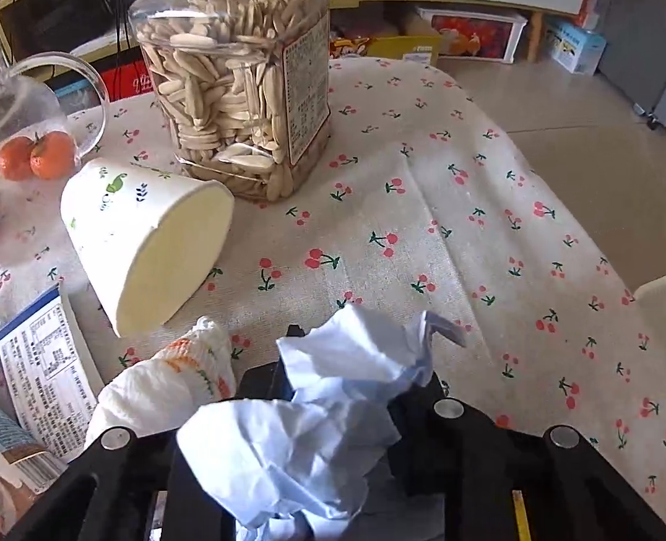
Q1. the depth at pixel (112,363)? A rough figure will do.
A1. 17cm

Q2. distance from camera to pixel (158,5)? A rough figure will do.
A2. 13cm

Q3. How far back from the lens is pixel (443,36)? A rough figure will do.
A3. 86cm

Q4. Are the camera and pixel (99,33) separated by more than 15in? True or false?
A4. true

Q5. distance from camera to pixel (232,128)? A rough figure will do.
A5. 20cm

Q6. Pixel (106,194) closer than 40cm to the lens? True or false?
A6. true

